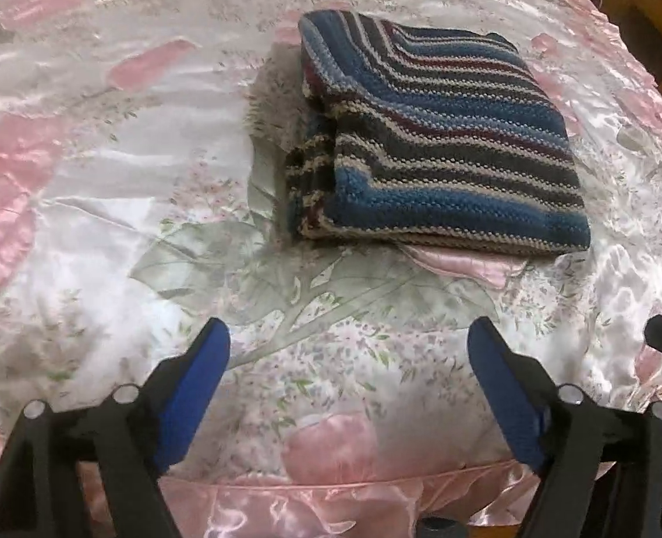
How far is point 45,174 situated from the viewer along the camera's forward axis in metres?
0.217

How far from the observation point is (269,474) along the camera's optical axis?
7.89 inches

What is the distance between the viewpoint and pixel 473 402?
0.243 metres

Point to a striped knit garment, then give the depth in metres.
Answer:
(434, 135), 0.261 metres

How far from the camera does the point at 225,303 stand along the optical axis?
232 mm

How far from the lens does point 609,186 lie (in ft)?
1.139

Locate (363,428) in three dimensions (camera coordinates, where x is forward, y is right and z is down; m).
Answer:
(0.225, 0.021, 0.108)

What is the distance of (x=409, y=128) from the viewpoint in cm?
25.5

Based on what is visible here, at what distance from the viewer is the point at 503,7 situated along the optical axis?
0.483m

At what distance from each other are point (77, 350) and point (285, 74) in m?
0.301

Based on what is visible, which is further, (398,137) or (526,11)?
(526,11)

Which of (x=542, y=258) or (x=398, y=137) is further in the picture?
(x=542, y=258)

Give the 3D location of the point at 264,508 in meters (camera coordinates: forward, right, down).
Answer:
(0.192, -0.044, 0.156)

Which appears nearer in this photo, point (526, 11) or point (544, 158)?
point (544, 158)

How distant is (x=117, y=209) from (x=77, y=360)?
4.43 inches

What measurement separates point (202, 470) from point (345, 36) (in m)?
0.352

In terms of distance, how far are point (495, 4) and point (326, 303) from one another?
642 mm

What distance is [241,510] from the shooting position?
18.7cm
